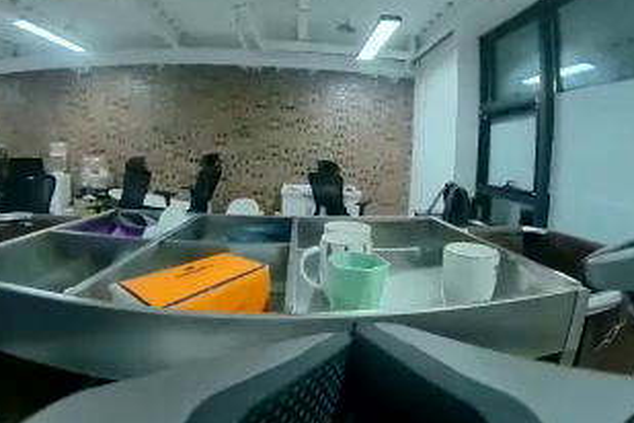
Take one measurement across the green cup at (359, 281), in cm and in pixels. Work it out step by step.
True span ≈ 6.3 cm
Edge pixels: (329, 279), (384, 284)
Apparent span = √((384 − 329)² + (284 − 279)²) = 55 px
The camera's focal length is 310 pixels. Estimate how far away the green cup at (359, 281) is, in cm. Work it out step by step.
Distance from the camera = focal length × true span ÷ apparent span = 310 × 6.3 ÷ 55 = 35.5 cm
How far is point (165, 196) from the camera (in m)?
2.895
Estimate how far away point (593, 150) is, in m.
1.918
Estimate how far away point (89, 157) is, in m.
3.424
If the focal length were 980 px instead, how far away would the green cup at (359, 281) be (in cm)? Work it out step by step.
Distance from the camera = focal length × true span ÷ apparent span = 980 × 6.3 ÷ 55 = 112.3 cm
